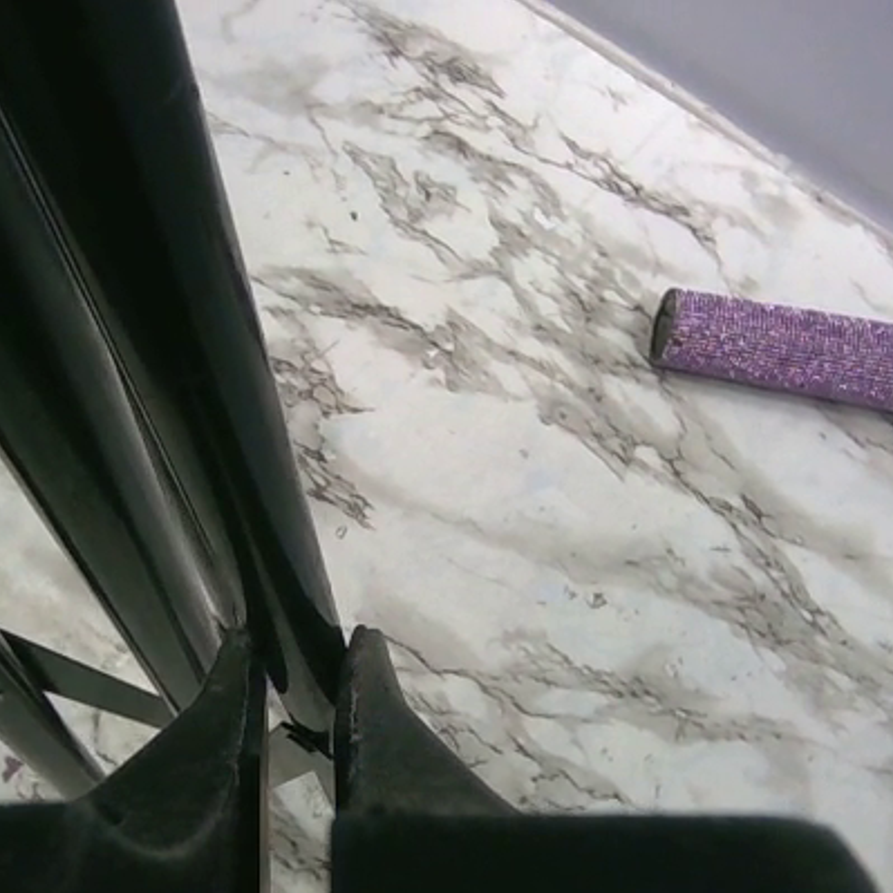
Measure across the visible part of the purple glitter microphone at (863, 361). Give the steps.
Physical span ≈ 3.9 cm
Edge pixels: (855, 404), (872, 321)
Span in pixels = √((872 − 855)² + (404 − 321)²) = 85 px
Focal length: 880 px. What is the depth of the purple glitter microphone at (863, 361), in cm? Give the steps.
Distance from the camera = focal length × physical span / span in pixels = 880 × 3.9 / 85 = 40.4 cm
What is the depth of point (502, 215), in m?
0.456
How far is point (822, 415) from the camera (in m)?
0.426
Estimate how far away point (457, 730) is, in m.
0.348
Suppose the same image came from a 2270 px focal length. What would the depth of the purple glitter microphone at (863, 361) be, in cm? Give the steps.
Distance from the camera = focal length × physical span / span in pixels = 2270 × 3.9 / 85 = 104.2 cm
